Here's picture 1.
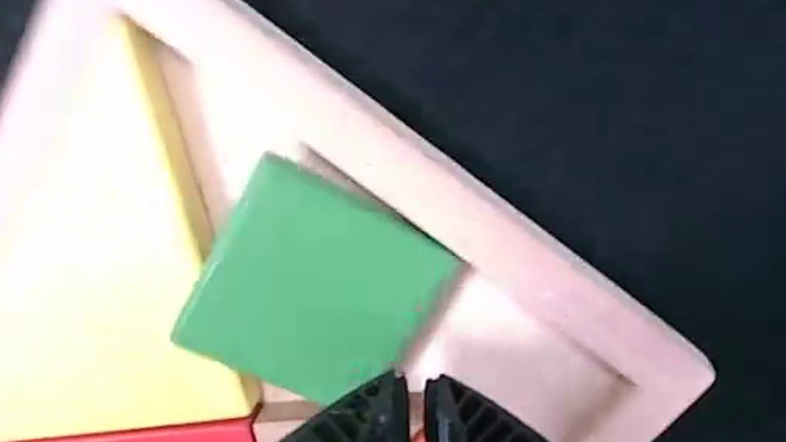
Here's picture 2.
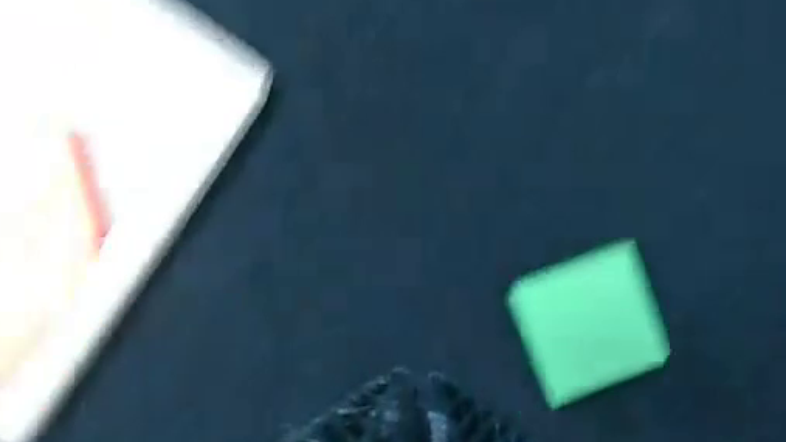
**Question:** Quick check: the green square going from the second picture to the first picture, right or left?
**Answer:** left

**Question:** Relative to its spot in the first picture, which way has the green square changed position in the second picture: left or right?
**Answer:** right

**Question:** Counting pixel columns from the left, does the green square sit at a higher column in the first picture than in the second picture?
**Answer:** no

